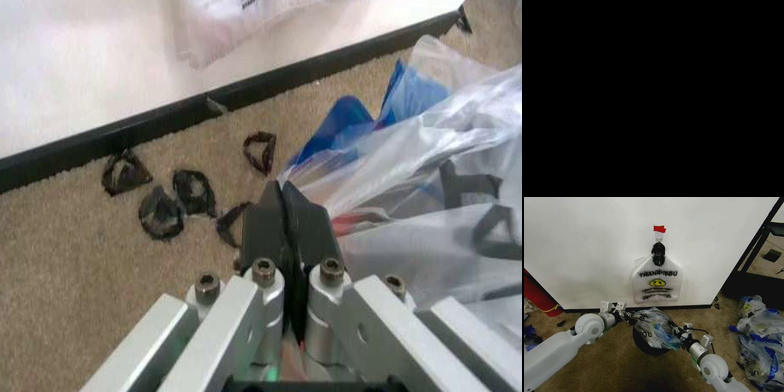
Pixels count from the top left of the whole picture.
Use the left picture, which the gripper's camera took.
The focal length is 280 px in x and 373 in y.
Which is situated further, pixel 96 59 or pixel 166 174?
pixel 166 174

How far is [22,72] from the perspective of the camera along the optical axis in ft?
0.894

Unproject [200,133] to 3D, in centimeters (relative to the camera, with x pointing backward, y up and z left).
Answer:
(-46.8, 8.0, 10.1)

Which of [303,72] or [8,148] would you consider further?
[303,72]

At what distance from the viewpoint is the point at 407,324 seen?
6.5 cm

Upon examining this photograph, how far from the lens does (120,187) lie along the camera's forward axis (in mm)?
412

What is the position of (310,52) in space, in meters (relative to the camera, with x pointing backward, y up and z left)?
(-0.487, 0.187, -0.086)

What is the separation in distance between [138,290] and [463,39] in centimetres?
84.1

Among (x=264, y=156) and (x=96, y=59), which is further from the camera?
(x=264, y=156)

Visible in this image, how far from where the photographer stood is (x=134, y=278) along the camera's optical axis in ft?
1.266

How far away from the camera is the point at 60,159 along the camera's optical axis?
1.239 ft

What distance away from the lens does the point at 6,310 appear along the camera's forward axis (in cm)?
33.7

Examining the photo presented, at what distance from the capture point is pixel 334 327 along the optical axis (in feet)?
0.284

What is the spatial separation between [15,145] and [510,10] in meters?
1.127

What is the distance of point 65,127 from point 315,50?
1.282ft

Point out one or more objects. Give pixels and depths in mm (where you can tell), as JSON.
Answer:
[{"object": "baseboard", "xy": [69, 150], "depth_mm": 374}, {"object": "bag", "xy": [429, 153]}]

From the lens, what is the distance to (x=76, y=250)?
0.376m

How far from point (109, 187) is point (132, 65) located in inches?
6.02
